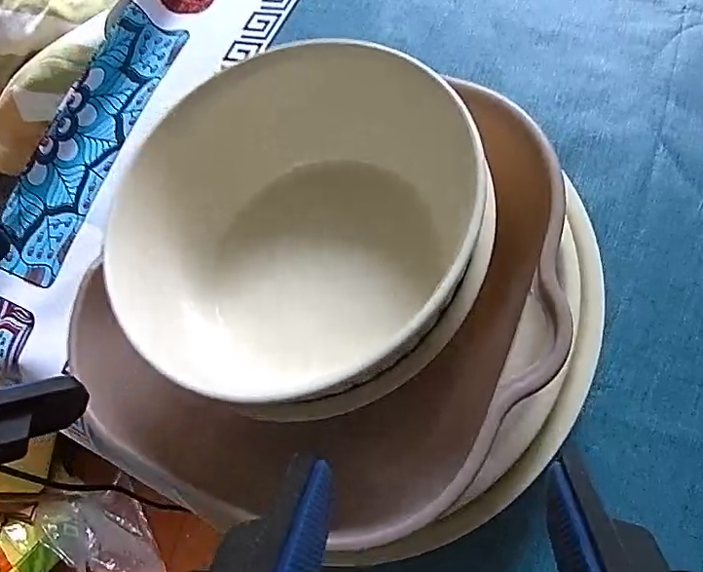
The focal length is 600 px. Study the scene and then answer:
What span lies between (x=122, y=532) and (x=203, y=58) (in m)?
0.93

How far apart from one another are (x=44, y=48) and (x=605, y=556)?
0.77 metres

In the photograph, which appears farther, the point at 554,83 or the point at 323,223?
the point at 554,83

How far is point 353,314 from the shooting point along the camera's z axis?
0.17 m

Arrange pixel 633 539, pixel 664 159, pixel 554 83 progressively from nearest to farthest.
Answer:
pixel 633 539 < pixel 664 159 < pixel 554 83

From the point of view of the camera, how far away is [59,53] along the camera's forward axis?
1.856ft

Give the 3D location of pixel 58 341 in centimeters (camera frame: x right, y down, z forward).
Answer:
(-14.4, 2.5, 26.7)

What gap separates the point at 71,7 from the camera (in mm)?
601

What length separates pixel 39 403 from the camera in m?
0.15

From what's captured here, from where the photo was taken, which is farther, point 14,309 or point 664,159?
point 14,309

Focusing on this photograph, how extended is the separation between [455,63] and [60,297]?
22.0 cm

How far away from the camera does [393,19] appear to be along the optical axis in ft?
0.90

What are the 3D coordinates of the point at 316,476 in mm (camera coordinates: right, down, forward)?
(-7, 37, 111)

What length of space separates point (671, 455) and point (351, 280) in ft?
0.41

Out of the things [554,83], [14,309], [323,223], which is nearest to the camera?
[323,223]

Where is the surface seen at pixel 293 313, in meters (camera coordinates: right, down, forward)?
(-0.017, 0.008, 0.172)

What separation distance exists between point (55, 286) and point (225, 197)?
5.73 inches

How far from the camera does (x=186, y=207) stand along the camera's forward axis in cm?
18.2

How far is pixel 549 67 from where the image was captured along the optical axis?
0.803 ft

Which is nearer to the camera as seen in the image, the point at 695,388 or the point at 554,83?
the point at 695,388

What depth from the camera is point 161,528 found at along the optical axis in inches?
38.65

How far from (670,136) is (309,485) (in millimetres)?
206

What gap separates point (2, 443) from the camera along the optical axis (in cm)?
13.3
